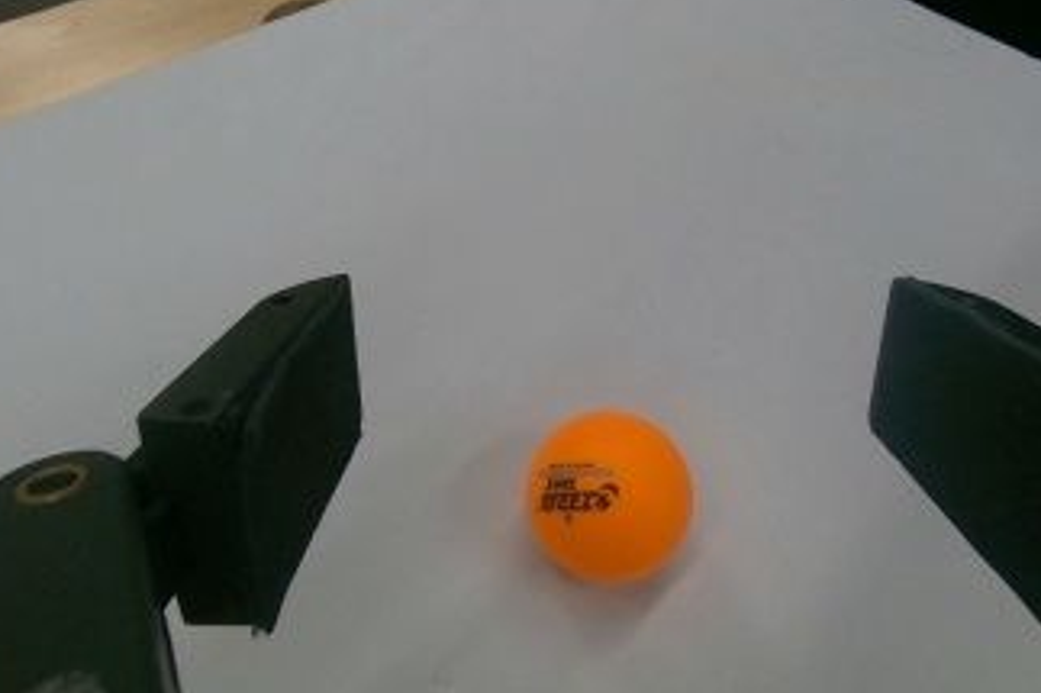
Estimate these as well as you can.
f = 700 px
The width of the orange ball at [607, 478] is 3.8 cm.
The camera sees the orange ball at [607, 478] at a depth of 15.3 cm.
